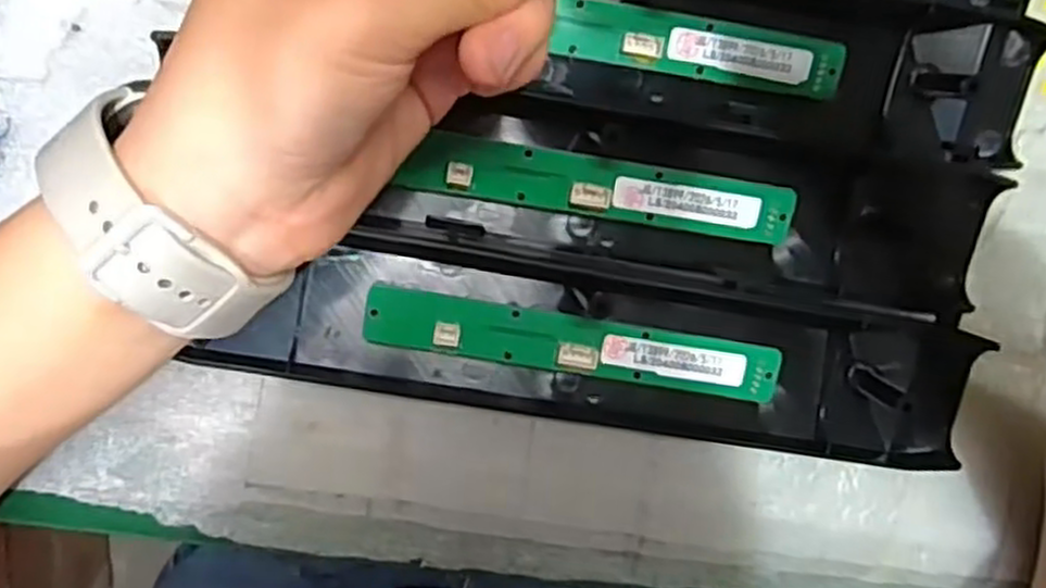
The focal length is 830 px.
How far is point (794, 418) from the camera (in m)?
0.268
